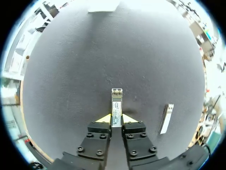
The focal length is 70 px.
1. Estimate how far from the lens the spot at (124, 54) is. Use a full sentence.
Along the camera's viewing axis, the spot at (124, 54) is 11.4 cm out.
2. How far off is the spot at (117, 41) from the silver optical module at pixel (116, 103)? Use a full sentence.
The distance from the silver optical module at pixel (116, 103) to the spot at (117, 41) is 10.5 cm.
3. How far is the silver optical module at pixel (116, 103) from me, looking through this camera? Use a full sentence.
The depth of the silver optical module at pixel (116, 103) is 9.8 cm.
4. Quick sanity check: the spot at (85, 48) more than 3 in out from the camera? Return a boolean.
True
